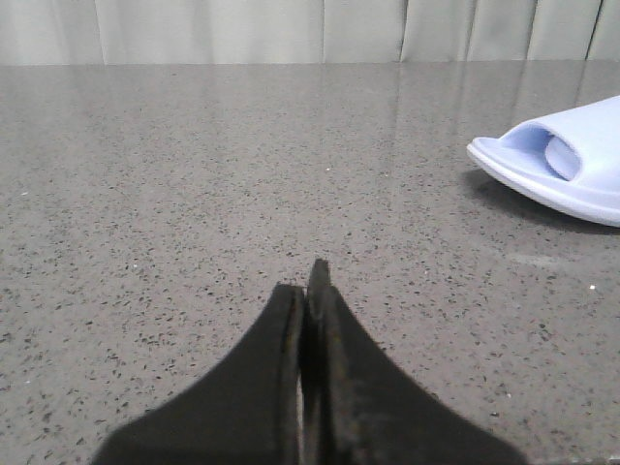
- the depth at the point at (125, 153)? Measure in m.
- 0.396 metres
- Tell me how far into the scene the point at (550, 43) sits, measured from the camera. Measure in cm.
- 72.0 centimetres
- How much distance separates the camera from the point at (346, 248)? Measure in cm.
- 26.8 centimetres
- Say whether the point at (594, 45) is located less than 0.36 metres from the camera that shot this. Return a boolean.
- false
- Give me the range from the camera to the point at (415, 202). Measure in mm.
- 317 millimetres
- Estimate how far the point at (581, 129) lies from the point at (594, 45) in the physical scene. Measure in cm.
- 53.0 centimetres
